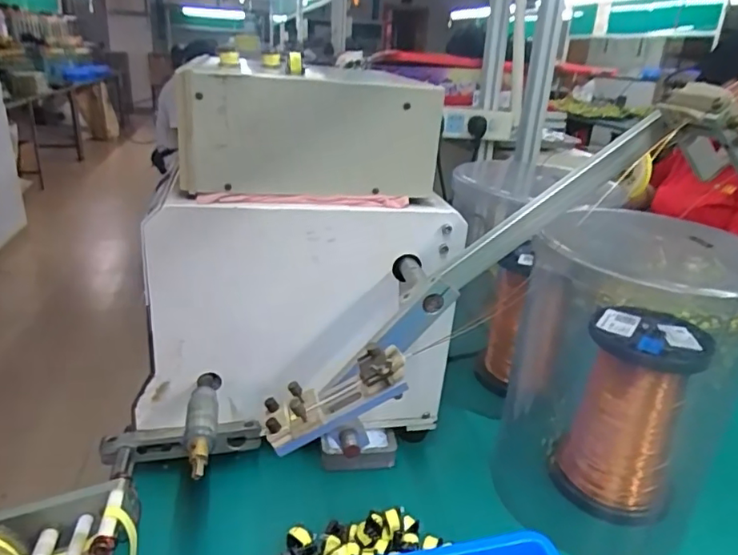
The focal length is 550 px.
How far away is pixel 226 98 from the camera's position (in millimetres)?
471

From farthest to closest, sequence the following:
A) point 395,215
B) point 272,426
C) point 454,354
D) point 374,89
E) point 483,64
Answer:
1. point 483,64
2. point 454,354
3. point 395,215
4. point 374,89
5. point 272,426

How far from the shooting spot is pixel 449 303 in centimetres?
50.4

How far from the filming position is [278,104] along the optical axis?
495mm

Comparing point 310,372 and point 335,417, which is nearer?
point 335,417

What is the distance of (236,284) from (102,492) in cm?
22.4

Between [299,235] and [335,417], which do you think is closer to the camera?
[335,417]

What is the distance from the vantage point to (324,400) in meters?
0.478

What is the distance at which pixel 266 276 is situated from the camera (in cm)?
56.8

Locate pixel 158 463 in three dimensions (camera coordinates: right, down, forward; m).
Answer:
(-0.231, 0.204, 0.600)

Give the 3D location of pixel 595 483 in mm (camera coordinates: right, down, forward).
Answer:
(251, 229, 608)

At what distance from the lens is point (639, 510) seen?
58.7 cm

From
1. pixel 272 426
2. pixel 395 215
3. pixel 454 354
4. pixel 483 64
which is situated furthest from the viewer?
pixel 483 64

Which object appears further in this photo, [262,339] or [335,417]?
[262,339]

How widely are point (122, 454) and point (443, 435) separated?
0.377 metres

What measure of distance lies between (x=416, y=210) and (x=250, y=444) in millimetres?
314

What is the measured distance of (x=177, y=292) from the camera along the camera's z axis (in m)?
0.554

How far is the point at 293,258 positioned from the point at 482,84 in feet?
2.302

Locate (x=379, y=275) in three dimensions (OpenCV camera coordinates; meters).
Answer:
(0.010, -0.002, 0.576)

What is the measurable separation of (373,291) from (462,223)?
0.383 feet

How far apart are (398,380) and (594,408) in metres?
0.277

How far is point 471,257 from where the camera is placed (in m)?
0.500

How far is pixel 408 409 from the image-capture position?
2.126ft
